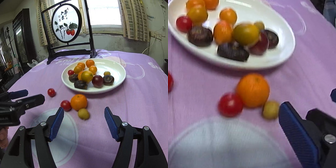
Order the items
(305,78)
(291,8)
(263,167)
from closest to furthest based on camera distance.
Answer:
(263,167) < (305,78) < (291,8)

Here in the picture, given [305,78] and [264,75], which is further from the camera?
[305,78]

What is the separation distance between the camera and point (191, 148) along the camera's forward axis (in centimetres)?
17.2

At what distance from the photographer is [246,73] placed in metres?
0.269

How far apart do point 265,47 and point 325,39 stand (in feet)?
0.828

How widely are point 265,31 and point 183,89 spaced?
0.620ft

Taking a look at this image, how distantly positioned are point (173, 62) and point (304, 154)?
0.216 m

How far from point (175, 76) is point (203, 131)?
0.089m

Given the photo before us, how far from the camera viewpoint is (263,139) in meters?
0.211

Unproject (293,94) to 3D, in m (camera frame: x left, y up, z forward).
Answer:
(-0.070, -0.019, 0.278)

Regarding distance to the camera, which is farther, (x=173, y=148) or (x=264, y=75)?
(x=264, y=75)

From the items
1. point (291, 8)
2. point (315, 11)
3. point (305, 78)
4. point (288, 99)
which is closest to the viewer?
point (288, 99)

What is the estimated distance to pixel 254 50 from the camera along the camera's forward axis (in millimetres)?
276

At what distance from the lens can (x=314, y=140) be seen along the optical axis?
3.25 inches

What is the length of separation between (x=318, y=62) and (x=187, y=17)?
0.286 metres

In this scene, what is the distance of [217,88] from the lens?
0.231 m

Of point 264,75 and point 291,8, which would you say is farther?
point 291,8

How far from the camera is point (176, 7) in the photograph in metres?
0.276

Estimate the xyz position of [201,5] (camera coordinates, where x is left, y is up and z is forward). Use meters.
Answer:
(0.088, 0.142, 0.271)

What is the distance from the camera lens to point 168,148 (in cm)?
16.0

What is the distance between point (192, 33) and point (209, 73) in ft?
0.225

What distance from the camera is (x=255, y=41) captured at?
247 millimetres

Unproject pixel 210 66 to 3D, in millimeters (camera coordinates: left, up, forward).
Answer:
(63, 26, 249)
